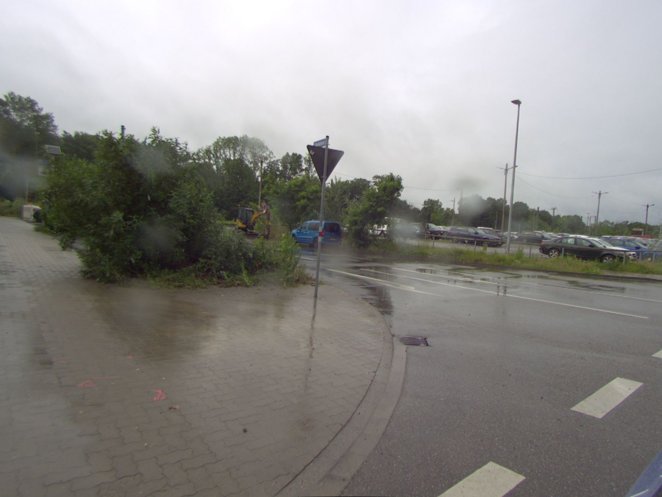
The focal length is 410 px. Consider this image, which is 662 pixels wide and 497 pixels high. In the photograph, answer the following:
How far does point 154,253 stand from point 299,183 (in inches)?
989

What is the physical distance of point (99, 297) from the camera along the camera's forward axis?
22.4 ft

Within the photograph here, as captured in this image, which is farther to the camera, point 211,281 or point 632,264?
point 632,264

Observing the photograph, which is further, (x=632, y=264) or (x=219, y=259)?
(x=632, y=264)

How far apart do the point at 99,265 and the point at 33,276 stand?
46.8 inches

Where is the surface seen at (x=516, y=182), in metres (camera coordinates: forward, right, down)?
(22.50, 10.36, -3.56)

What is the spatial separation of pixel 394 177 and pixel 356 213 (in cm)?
337

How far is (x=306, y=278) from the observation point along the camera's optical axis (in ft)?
34.6

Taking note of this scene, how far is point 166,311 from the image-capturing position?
637cm

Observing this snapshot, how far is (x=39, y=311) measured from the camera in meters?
5.64

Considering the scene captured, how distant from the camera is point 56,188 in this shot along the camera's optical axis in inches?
332

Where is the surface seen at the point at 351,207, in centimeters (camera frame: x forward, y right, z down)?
(2760, 139, -267)

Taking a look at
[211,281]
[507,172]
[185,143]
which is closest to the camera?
[211,281]

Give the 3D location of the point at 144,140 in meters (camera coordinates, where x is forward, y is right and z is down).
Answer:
(8.92, -3.97, -2.22)

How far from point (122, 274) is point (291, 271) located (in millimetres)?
3978

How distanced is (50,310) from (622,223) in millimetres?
85646

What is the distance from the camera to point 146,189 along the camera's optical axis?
9001 millimetres

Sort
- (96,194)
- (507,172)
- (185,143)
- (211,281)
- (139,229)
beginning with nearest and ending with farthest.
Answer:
(96,194), (139,229), (211,281), (185,143), (507,172)

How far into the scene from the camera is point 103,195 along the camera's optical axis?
831cm

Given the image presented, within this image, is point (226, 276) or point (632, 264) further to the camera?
point (632, 264)

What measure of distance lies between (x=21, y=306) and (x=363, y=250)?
2192 centimetres

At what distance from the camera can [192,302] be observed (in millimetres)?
7061

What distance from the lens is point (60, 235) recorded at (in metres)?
8.84
